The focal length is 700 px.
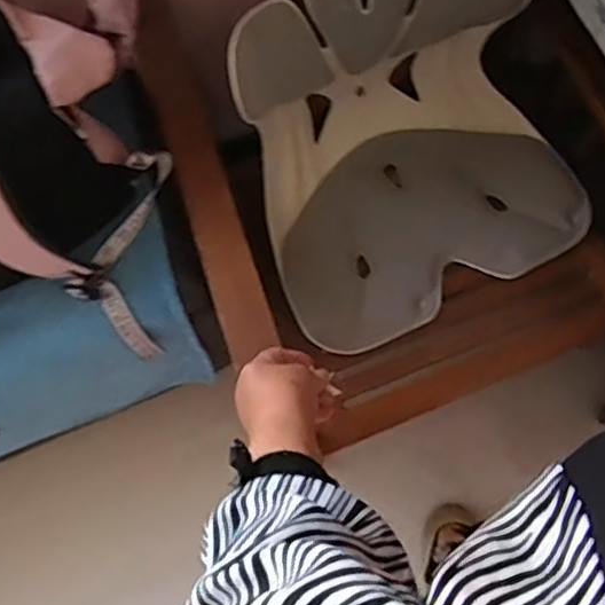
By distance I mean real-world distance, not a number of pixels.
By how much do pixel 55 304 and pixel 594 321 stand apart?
0.736m

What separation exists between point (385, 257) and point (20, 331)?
496 millimetres

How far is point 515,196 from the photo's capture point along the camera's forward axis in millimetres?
1039

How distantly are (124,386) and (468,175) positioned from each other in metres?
0.613

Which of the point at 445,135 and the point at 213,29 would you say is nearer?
the point at 213,29

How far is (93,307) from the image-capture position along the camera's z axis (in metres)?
0.908

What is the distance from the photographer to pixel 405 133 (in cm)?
114.5

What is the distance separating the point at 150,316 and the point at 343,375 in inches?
10.63

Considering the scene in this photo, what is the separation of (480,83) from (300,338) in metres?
0.489

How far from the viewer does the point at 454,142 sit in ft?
3.612

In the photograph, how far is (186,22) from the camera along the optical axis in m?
0.947

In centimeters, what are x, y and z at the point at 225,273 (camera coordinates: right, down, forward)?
(-9.1, -3.8, 85.9)

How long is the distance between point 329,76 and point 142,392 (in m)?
0.572

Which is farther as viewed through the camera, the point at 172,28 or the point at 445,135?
the point at 445,135

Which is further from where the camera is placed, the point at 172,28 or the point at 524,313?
the point at 524,313

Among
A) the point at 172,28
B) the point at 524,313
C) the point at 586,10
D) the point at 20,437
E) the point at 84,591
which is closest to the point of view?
the point at 586,10

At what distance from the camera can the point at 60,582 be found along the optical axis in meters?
1.605

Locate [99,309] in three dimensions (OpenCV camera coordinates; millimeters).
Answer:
(-249, 4, 911)

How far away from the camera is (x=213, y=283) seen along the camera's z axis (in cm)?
85.8

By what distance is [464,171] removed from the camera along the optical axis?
1063mm

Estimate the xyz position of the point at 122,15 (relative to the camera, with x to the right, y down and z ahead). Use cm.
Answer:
(-20.5, -32.6, 77.7)

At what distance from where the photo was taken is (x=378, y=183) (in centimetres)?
108.3

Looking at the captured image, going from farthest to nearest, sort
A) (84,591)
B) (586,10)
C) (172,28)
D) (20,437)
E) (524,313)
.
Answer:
(84,591), (20,437), (524,313), (172,28), (586,10)
